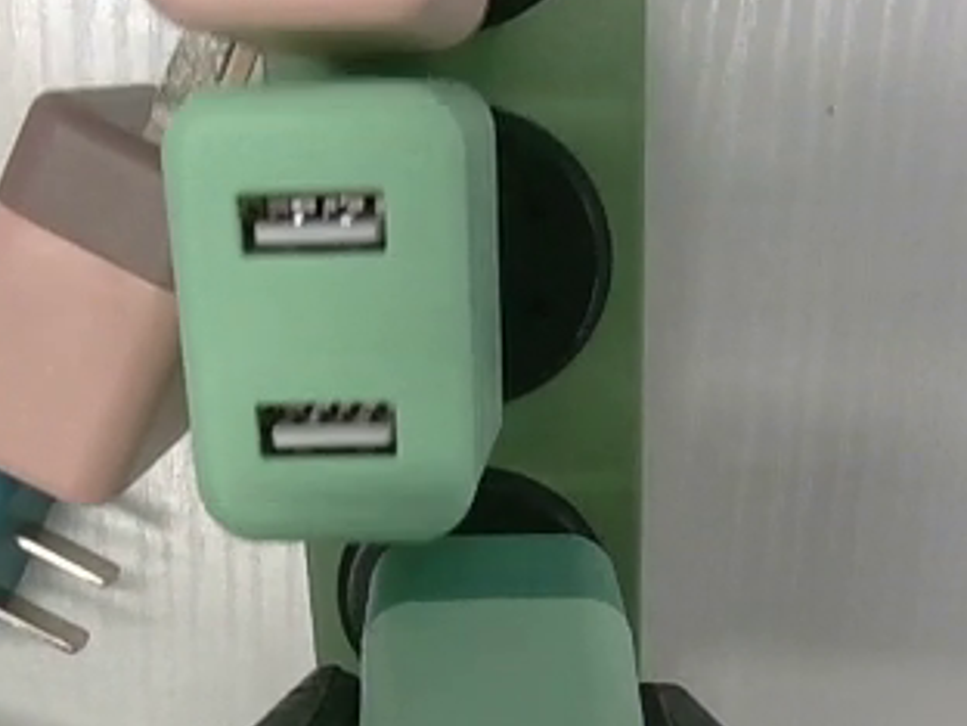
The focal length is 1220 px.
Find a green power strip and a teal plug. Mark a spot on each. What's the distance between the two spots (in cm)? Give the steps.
Green power strip: pixel (565, 69), depth ≈ 14.2 cm
Teal plug: pixel (330, 203), depth ≈ 10.4 cm
Difference in the image plane ≈ 3.4 cm
Depth difference = 14.2 - 10.4 = 3.8 cm
Distance = sqrt(difference in the image plane^2 + depth difference^2) = sqrt(3.4^2 + 3.8^2) = 5.1 cm
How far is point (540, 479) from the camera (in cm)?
15.9
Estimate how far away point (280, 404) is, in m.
0.109
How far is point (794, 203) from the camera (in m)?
0.173
